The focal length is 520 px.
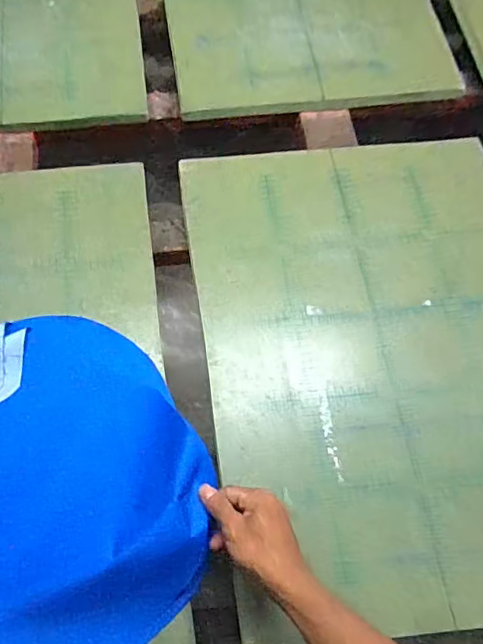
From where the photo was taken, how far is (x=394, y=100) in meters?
0.888

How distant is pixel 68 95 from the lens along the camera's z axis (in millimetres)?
830

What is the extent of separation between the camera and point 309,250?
74.6 centimetres

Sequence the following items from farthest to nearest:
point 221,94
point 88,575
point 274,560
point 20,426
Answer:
point 221,94
point 20,426
point 88,575
point 274,560

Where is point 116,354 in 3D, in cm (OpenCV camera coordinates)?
(-15.2, 4.0, 61.8)

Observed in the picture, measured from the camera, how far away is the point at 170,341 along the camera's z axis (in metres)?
1.333

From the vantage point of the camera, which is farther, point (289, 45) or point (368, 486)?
point (289, 45)

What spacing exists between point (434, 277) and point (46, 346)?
515 mm

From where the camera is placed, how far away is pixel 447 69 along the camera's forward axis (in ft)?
2.940

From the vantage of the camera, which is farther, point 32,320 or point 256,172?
point 256,172

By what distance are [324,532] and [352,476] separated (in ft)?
0.238

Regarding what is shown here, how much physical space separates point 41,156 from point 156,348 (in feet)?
1.233

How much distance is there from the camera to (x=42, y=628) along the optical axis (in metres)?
0.492

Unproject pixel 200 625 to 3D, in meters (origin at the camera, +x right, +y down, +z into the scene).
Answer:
(-0.044, 0.326, 0.528)

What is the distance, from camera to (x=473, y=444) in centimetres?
65.2

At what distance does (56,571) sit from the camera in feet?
1.717

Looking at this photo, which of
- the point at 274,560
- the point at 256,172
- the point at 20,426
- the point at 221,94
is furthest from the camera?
the point at 221,94

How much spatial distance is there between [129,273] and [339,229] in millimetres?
297

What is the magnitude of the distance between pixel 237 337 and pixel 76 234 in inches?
10.28

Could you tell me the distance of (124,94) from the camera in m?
0.841

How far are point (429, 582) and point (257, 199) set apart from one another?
523 mm

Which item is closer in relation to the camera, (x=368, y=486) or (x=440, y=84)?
(x=368, y=486)

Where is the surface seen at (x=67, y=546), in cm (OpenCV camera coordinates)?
(-19.4, 25.2, 54.0)
